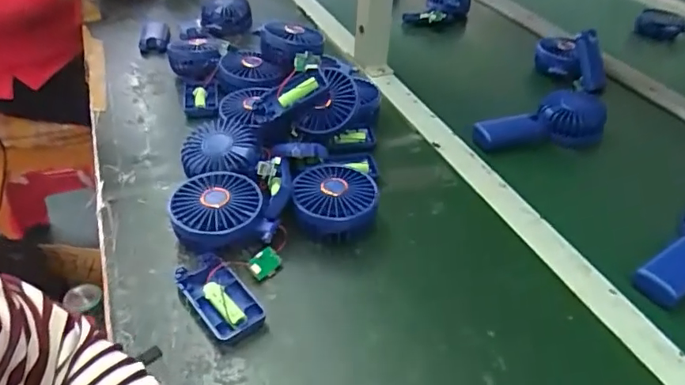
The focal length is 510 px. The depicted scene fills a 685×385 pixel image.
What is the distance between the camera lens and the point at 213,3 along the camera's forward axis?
88.4 cm

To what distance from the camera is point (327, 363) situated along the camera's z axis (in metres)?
0.41

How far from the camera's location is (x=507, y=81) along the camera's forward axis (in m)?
0.98

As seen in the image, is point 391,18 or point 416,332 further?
point 391,18

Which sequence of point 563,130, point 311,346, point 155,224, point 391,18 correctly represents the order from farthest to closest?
point 391,18
point 563,130
point 155,224
point 311,346

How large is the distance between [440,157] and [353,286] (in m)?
0.23

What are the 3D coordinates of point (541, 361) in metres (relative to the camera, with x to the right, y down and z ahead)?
(0.163, 0.139, 0.418)

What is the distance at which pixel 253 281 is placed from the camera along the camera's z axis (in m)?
0.47

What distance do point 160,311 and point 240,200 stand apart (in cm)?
12.9

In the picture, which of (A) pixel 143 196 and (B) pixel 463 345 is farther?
(A) pixel 143 196

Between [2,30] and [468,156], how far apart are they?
756 mm

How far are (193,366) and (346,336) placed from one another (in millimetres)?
124

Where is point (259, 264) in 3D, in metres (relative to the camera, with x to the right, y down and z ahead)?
(-0.077, 0.067, 0.476)

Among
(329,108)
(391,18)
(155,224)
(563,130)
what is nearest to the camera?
(155,224)

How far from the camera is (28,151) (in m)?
0.98

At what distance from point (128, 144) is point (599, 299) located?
54.4cm

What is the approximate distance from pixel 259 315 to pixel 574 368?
26.0 centimetres

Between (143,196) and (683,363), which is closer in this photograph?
(683,363)

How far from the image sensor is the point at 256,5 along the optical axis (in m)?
1.07

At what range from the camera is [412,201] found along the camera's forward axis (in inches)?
22.30

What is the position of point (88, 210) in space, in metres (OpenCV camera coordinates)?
(-0.708, 0.051, 1.434)

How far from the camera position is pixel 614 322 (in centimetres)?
44.5

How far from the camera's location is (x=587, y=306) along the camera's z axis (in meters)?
0.46
